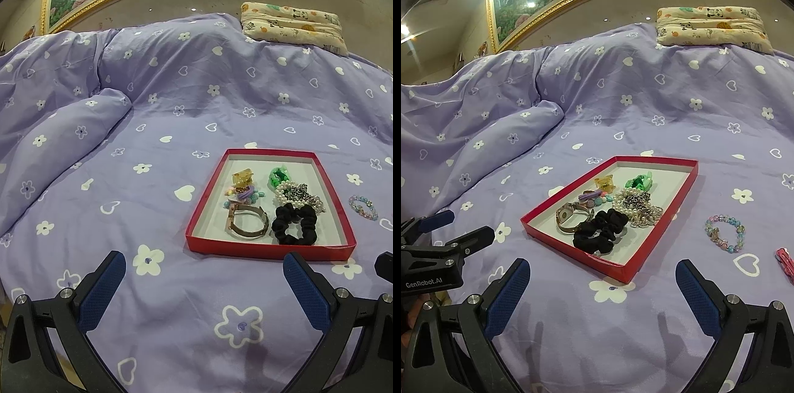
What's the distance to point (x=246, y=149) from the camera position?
17 inches.

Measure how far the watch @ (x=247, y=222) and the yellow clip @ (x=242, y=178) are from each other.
Estimated: 4 inches.

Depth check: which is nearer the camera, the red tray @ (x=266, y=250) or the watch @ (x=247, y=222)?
The red tray, I think.

